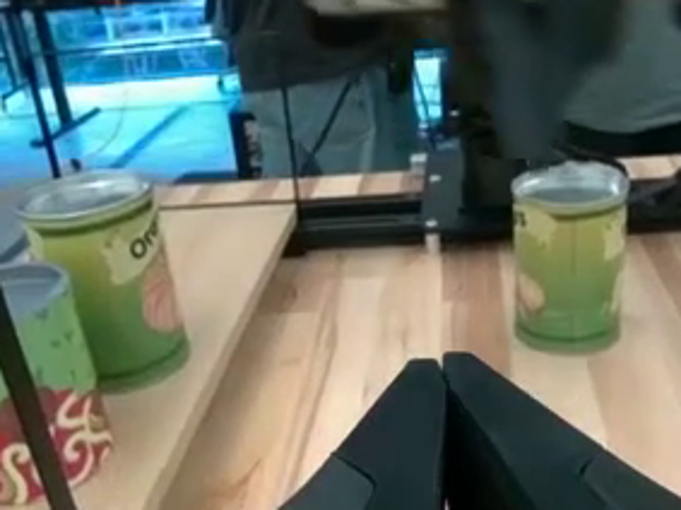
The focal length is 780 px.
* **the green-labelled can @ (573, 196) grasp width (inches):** 2.5
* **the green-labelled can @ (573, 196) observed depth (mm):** 450
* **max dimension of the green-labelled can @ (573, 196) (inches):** 4.5
